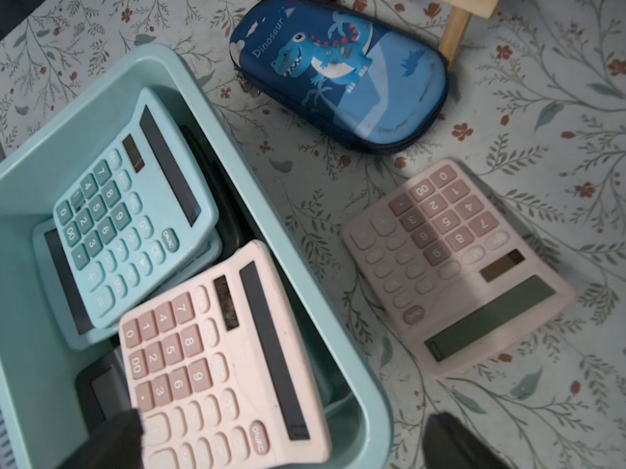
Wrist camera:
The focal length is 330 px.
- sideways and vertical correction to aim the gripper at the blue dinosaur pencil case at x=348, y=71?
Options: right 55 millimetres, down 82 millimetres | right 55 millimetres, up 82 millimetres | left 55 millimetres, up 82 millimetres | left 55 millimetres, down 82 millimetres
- right 55 millimetres, up 82 millimetres
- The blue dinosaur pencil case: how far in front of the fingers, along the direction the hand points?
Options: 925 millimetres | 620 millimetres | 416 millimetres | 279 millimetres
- 279 millimetres
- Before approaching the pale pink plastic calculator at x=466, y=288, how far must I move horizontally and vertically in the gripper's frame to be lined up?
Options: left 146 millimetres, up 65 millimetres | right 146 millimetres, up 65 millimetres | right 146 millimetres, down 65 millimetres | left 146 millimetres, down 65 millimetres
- right 146 millimetres, down 65 millimetres
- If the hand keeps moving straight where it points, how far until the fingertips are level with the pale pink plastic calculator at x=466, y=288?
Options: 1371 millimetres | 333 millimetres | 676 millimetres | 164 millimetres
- 164 millimetres
